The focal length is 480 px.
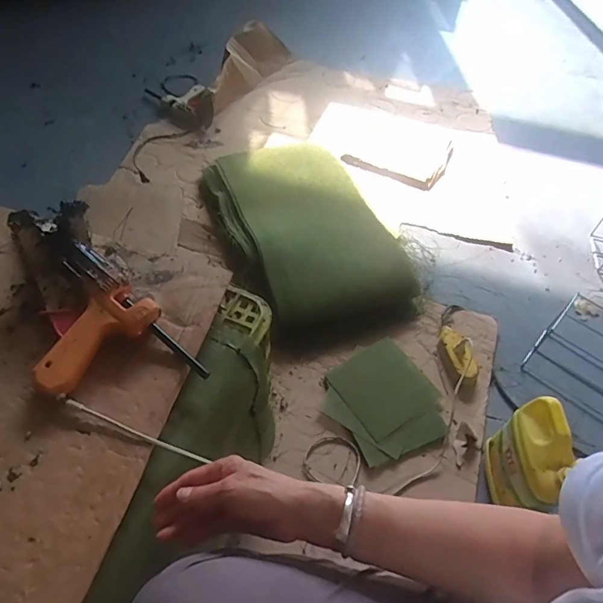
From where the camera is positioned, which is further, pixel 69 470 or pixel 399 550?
pixel 69 470

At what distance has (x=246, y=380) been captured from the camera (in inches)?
25.38

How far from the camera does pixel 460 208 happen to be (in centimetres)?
139.8

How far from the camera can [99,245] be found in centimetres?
70.1

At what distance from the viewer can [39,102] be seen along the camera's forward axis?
1499 millimetres

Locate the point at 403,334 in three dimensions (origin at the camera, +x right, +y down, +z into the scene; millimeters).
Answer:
(226, 73, 1061)

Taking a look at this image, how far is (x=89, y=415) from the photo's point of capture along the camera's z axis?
0.542 m

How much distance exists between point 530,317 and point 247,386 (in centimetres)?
75.7

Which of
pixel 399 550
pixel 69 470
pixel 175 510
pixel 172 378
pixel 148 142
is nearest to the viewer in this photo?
pixel 399 550

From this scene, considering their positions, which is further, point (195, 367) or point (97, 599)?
point (195, 367)

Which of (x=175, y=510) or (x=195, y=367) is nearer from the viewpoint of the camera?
(x=175, y=510)

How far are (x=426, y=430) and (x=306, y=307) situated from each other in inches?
13.74

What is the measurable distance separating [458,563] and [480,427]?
57.7cm

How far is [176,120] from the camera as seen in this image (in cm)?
147.6

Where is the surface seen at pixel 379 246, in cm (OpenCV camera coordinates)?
(17.7, -12.5, 108.3)

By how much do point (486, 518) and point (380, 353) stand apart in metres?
0.601

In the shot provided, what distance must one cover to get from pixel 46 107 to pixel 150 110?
0.332 metres

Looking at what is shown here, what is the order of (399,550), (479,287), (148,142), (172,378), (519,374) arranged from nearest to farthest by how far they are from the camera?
(399,550), (172,378), (519,374), (479,287), (148,142)

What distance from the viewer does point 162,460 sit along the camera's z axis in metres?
0.530

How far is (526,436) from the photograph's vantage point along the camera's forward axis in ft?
2.447

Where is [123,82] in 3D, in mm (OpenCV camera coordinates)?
(-591, -727, 1582)

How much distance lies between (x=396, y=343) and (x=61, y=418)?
0.694m

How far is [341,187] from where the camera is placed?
124.3cm
